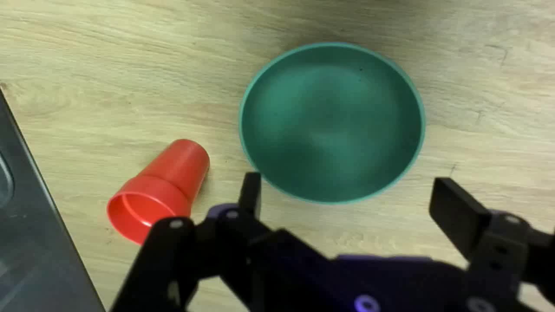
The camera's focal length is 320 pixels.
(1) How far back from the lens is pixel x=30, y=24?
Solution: 32.6 cm
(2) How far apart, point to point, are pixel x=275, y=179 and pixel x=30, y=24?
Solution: 29.8 cm
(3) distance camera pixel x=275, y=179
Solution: 30.0 cm
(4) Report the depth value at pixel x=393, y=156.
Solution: 29.4 cm
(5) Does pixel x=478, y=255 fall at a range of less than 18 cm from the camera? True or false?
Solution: True
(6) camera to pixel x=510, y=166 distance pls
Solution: 33.4 cm
